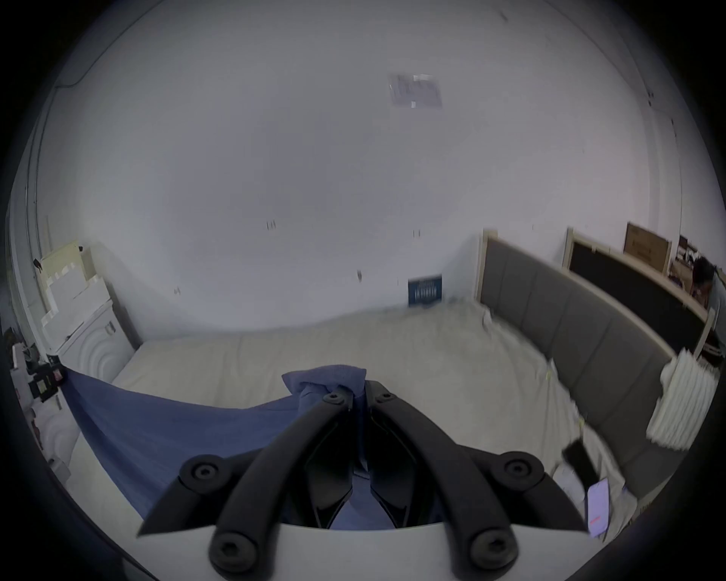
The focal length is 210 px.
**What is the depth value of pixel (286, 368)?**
About 28.0 in.

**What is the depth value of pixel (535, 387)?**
About 17.9 in.

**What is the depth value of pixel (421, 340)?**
About 30.0 in.

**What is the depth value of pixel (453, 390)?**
About 21.3 in.

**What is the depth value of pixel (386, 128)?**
About 27.2 in.

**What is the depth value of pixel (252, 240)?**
About 32.4 in.

